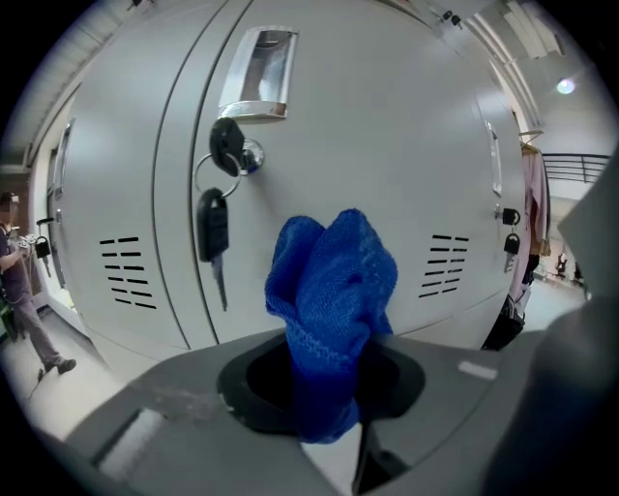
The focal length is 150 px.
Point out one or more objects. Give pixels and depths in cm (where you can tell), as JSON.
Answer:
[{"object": "bunched blue cloth", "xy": [334, 290]}, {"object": "grey locker door", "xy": [407, 136], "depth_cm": 18.1}, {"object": "recessed metal handle", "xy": [260, 67]}, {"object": "key", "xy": [227, 146]}]

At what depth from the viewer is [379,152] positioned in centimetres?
18.8

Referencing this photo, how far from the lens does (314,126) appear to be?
0.168 metres

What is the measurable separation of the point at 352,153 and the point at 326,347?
23.0cm

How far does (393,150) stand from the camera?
18.8 cm

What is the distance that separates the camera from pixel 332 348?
0.200 feet

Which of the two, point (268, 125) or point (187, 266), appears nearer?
point (268, 125)

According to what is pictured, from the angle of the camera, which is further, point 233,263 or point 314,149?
point 233,263

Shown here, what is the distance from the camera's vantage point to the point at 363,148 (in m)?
0.184

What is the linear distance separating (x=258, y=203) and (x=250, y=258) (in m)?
0.081

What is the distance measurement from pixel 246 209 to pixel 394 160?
0.239 m

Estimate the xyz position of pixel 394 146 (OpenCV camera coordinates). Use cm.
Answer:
(13.1, -16.6, 18.6)

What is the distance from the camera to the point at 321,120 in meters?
0.166

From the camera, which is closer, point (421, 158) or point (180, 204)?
point (180, 204)

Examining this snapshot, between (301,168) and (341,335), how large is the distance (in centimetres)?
19.9

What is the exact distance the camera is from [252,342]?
73 mm

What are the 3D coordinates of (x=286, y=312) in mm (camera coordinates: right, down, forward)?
(-13, 31, 70)

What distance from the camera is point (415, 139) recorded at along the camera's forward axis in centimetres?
18.3
